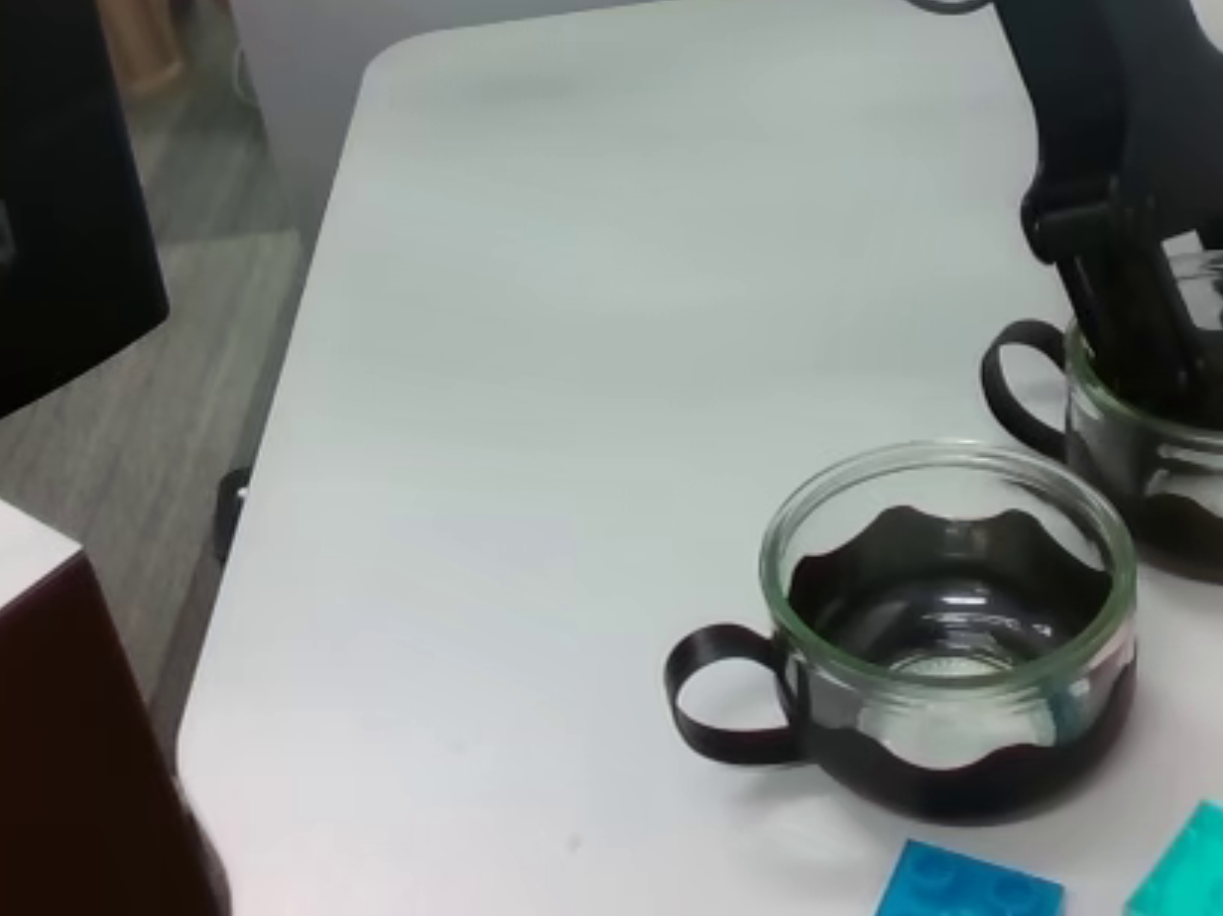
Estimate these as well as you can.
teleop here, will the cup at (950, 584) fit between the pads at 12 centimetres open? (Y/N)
Y.
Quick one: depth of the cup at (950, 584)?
40 centimetres.
